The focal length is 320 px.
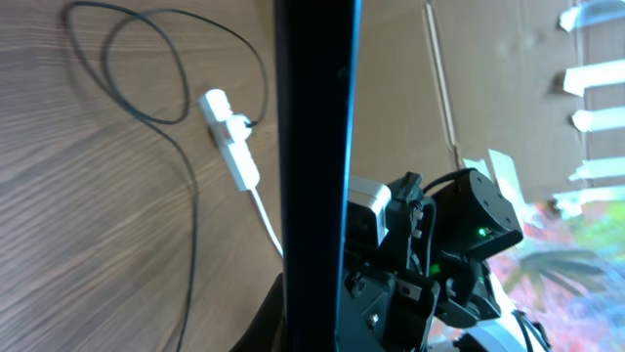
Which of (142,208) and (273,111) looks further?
(273,111)

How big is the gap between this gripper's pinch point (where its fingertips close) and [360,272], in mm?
139

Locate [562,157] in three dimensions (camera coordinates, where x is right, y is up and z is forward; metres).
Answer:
(0.665, 0.050, 0.839)

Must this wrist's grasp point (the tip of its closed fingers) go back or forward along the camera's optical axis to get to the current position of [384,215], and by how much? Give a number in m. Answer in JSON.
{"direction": "forward", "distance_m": 0.113}

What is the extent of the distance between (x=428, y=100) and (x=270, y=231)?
55.1 centimetres

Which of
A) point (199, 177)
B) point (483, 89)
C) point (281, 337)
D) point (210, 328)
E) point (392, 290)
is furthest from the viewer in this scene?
point (483, 89)

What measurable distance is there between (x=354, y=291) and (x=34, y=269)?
1.058 ft

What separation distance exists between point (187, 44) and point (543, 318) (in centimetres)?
130.6

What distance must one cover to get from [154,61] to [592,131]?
3.314 ft

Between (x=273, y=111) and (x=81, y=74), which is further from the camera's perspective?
(x=273, y=111)

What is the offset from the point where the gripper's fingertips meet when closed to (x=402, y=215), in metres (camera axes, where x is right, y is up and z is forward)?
(0.059, 0.008, 0.110)

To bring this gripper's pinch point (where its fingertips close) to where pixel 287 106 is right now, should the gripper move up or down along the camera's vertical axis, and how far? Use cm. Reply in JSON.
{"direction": "up", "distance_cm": 4.4}

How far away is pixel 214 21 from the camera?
0.694 metres

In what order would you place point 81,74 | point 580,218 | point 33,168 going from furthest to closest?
1. point 580,218
2. point 81,74
3. point 33,168

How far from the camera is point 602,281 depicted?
94.2 centimetres

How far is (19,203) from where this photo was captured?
0.312m

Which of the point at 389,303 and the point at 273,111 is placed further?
the point at 273,111

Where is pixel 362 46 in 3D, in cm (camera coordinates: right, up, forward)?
(13.4, 35.3, 86.0)

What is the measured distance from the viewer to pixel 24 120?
0.331 meters

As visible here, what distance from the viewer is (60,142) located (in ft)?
1.172

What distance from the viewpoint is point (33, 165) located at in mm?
330

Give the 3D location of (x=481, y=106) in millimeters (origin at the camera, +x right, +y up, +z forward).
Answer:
(449, 188, 841)

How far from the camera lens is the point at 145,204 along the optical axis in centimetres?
44.4

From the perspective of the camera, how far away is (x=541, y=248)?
3.128ft

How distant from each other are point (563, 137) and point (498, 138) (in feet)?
0.506

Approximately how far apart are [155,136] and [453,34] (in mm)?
734

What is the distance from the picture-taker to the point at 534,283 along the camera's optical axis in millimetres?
1002
